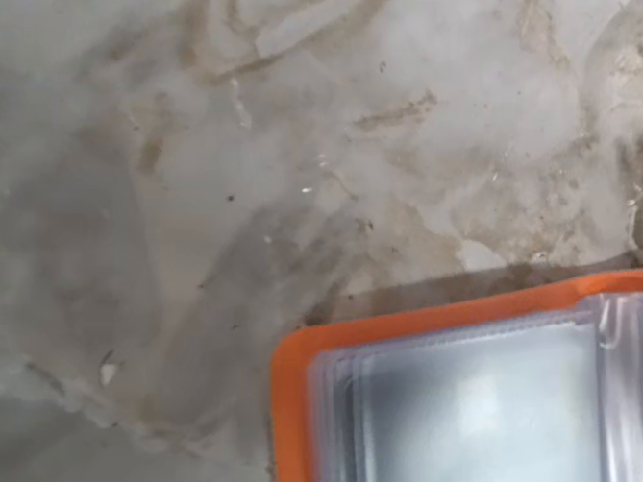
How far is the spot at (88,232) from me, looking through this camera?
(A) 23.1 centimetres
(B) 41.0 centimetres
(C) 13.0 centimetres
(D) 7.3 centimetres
(C) 13.0 centimetres
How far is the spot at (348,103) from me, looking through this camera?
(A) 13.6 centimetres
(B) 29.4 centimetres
(A) 13.6 centimetres
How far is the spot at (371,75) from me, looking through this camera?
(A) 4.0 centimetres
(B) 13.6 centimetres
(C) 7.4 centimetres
(B) 13.6 centimetres
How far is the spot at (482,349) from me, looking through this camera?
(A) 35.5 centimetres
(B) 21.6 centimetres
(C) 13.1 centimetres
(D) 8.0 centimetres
(C) 13.1 centimetres
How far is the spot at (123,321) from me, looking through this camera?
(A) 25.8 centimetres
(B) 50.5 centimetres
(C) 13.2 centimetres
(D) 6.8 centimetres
(C) 13.2 centimetres
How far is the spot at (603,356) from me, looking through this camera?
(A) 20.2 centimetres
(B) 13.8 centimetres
(B) 13.8 centimetres
